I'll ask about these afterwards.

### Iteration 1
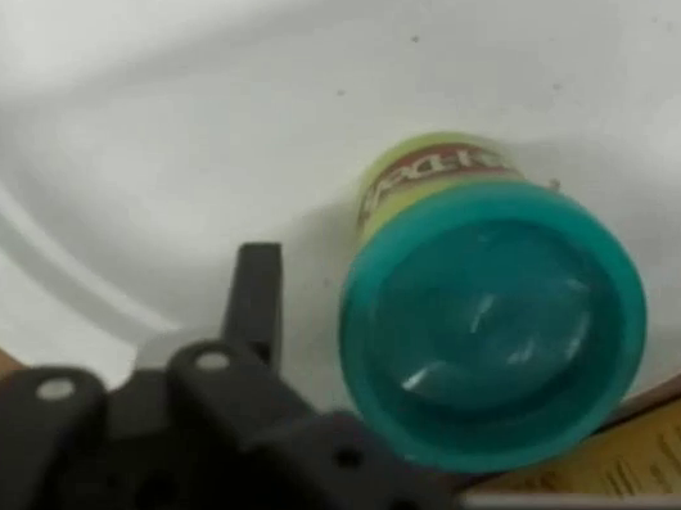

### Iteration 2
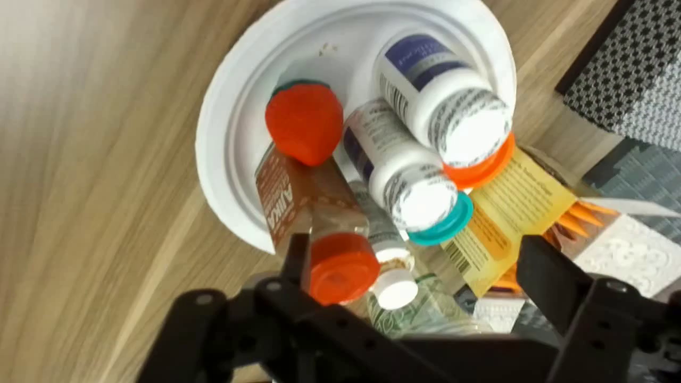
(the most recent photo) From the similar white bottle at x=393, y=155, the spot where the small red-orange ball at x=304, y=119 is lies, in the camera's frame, 4.9 centimeters left, 1.8 centimeters up and 0.6 centimeters back.
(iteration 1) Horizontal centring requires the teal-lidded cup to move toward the left.
